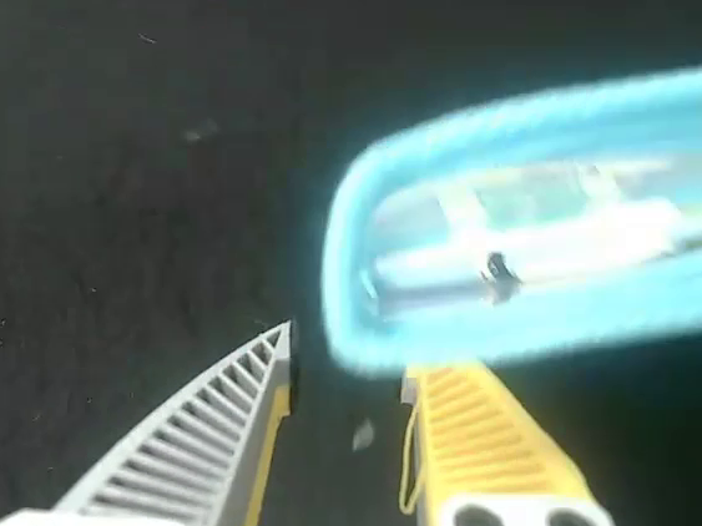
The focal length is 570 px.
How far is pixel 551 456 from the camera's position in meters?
0.09

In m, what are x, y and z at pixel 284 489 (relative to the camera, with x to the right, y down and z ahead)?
(-0.030, 0.102, 0.257)

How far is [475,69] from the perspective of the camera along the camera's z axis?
0.33 meters

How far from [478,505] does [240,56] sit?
1.119ft

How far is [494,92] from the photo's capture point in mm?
318

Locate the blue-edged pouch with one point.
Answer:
(342, 263)

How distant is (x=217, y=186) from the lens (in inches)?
12.84

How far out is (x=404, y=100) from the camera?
32.7 cm

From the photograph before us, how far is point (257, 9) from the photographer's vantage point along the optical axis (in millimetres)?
375

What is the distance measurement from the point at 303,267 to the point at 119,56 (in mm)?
203

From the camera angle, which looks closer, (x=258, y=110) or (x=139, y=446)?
(x=139, y=446)

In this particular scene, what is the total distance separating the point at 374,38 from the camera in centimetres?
35.1

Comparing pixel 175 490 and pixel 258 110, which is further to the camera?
pixel 258 110

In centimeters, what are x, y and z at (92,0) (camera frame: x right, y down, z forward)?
(-18.0, -18.3, 39.6)

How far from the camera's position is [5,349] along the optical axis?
30.6 cm

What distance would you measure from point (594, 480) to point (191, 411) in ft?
0.64

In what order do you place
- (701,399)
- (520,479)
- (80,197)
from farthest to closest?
(80,197) → (701,399) → (520,479)

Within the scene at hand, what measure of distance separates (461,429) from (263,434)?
3.9cm
